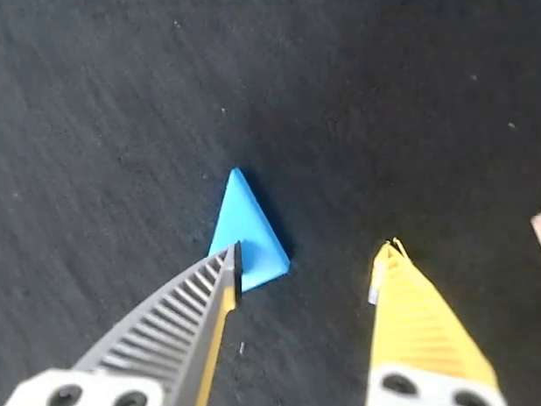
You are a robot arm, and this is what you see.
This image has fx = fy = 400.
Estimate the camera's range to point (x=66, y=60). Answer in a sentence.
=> Point (x=66, y=60) sits about 0.113 meters away.
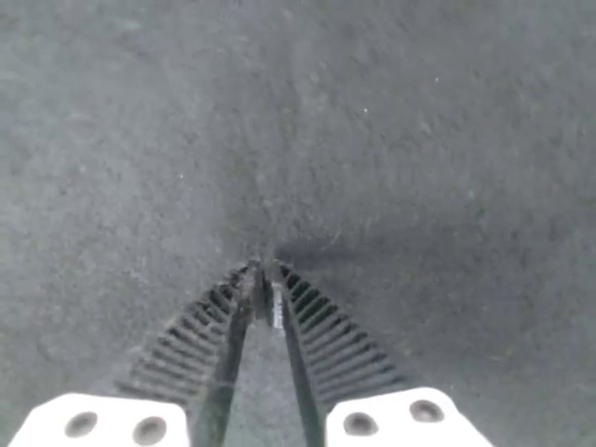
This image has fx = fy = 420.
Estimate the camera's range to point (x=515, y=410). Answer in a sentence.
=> Point (x=515, y=410) sits about 0.134 meters away.
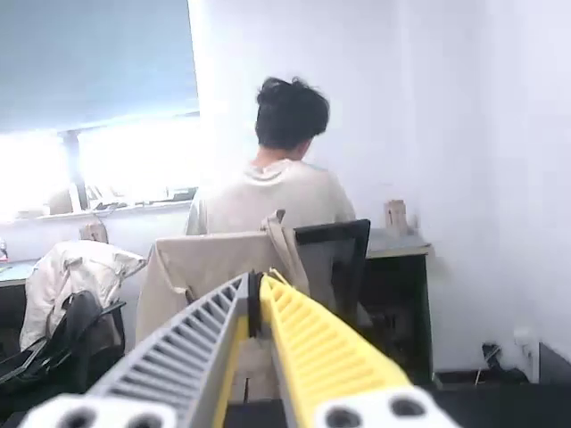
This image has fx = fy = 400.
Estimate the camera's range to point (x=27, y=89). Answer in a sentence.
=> Point (x=27, y=89) sits about 2.180 meters away.
